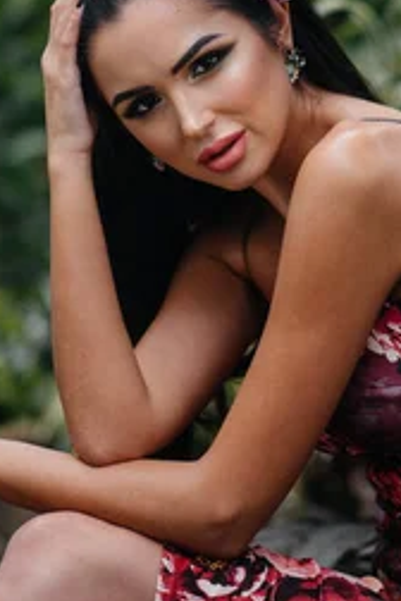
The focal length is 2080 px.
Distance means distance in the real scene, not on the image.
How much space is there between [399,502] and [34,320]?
327 cm

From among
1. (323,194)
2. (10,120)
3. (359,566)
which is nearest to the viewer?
(323,194)

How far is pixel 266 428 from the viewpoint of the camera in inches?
94.1

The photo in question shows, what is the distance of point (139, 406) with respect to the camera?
258cm

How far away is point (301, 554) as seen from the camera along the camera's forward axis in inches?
128

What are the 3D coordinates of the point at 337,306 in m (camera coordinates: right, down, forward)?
(0.16, 0.01, 2.37)

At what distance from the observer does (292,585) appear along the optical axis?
7.99 ft

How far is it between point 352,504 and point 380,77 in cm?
89

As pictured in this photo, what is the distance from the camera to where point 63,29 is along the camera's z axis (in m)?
2.63

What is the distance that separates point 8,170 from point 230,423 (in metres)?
4.65

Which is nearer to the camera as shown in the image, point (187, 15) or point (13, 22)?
point (187, 15)

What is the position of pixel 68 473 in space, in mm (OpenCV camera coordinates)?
(-161, 210, 2536)

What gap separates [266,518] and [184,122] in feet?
1.56

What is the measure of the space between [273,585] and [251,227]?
502mm

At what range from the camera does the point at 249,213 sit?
107 inches

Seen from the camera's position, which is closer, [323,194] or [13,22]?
[323,194]

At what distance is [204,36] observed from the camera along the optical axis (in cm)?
245

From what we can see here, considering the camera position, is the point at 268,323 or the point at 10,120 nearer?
the point at 268,323

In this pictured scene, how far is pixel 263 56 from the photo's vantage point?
2494 millimetres

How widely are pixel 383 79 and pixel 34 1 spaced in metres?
2.25

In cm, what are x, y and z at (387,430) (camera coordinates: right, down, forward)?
(22, 15, 247)

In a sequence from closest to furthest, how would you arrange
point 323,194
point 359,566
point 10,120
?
point 323,194 < point 359,566 < point 10,120

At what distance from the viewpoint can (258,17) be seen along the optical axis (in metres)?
2.52
